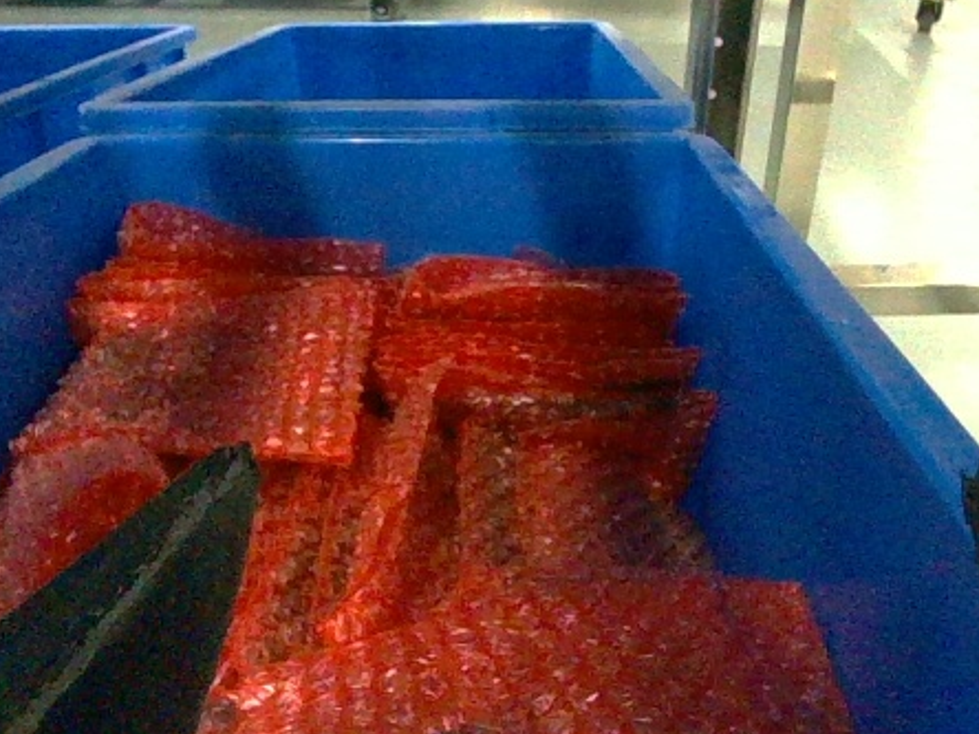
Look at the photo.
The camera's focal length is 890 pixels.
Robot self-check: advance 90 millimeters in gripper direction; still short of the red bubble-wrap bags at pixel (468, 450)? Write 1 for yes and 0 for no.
1
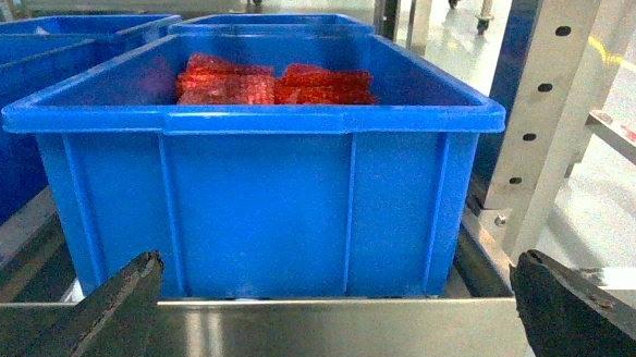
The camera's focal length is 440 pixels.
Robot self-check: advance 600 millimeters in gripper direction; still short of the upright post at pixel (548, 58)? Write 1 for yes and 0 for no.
0
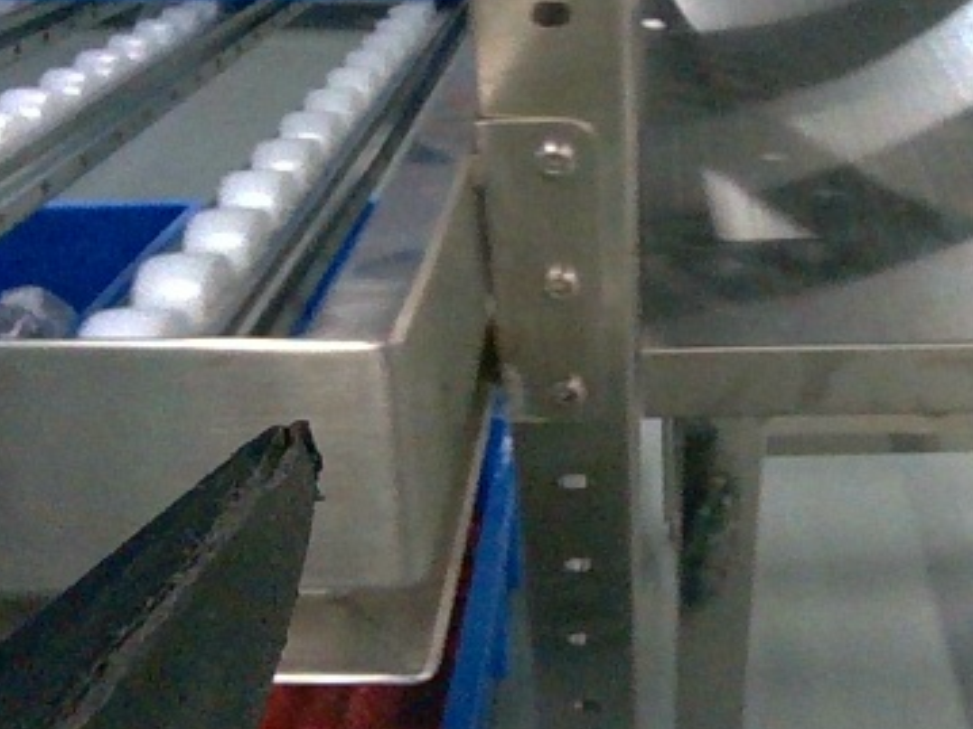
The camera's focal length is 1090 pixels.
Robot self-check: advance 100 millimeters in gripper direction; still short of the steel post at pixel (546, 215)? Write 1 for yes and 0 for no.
1
